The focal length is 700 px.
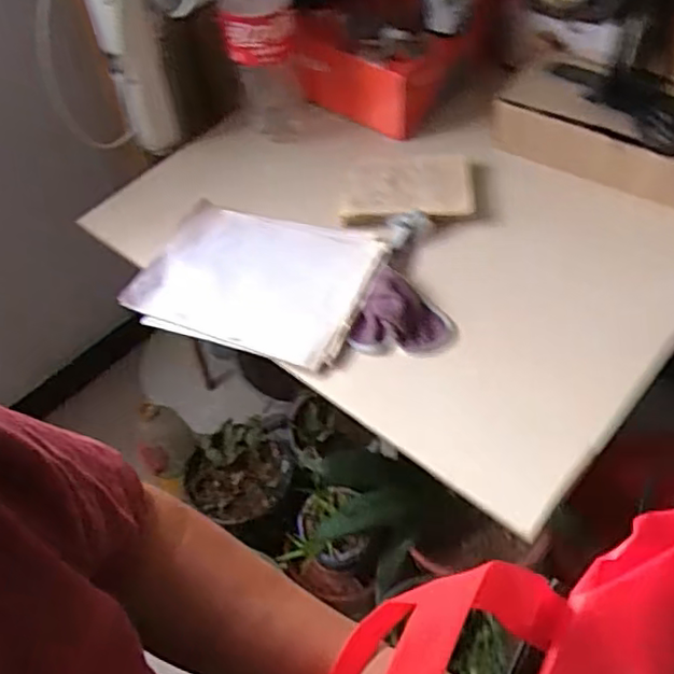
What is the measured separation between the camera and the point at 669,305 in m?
0.86

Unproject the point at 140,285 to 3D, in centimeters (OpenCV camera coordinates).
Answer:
(-26.0, -6.8, 92.2)

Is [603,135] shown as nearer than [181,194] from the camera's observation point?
Yes

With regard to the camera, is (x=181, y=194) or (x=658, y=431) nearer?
(x=181, y=194)

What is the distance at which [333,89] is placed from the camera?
1.19 metres

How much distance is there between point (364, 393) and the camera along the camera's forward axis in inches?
32.54

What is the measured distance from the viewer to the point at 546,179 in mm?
1018

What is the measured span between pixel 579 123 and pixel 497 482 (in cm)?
53.0

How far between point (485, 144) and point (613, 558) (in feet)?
2.60

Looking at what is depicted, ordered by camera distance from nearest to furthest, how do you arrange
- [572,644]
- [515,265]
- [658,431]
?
[572,644] → [515,265] → [658,431]

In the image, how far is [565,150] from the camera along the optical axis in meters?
0.99

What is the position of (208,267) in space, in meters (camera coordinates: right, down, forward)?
(-0.177, -0.096, 0.958)

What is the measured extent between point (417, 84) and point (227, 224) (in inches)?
14.73

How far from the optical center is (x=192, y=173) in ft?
3.65

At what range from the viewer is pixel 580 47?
104.3cm

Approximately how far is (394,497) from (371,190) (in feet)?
1.59

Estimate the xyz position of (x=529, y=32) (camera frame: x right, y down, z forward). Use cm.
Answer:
(29.6, -46.8, 107.1)

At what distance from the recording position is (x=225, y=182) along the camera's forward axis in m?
1.10

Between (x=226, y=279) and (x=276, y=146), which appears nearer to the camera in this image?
(x=226, y=279)

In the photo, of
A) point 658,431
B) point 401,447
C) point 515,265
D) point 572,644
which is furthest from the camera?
point 658,431

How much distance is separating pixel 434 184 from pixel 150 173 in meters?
0.45

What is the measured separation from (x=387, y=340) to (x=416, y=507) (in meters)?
0.36

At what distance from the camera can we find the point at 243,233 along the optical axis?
98.0 centimetres
